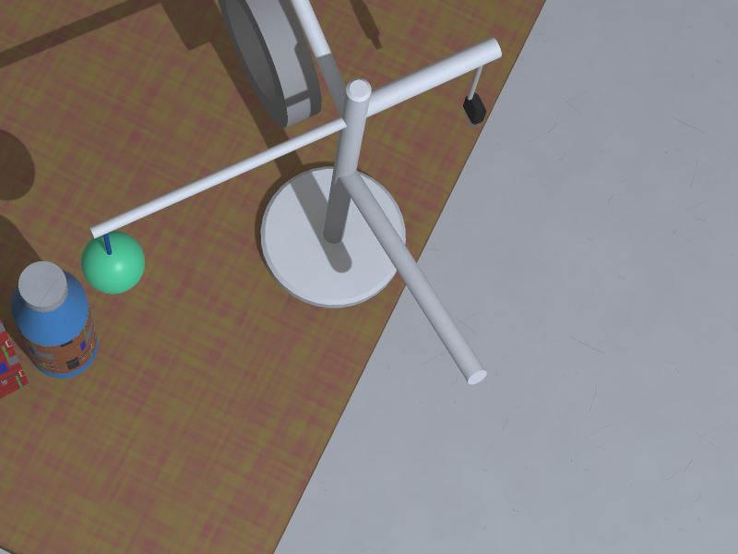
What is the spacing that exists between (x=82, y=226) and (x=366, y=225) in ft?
0.672

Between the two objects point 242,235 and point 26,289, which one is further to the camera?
point 242,235

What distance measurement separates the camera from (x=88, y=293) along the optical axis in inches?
53.24

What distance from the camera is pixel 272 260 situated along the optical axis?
1354 mm

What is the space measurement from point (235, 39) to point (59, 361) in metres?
0.249

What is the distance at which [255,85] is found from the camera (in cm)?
126.1

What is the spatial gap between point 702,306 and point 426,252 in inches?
13.04

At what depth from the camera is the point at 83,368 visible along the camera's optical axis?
52.36 inches

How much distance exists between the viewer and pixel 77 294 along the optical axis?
122.6 centimetres

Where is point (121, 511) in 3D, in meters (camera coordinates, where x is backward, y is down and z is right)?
(-1.310, 0.162, -0.171)

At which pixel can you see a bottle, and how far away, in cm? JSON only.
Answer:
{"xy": [54, 320], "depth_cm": 121.5}

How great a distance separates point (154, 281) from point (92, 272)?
0.199 metres

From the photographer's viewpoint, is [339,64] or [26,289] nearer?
[26,289]

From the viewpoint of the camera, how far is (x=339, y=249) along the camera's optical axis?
1.360m

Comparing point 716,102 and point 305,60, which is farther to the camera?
point 716,102

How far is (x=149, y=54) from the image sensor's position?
140.7 centimetres

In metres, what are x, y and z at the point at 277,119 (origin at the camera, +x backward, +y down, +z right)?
(-1.238, -0.103, -0.060)

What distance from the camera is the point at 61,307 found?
1.210 meters
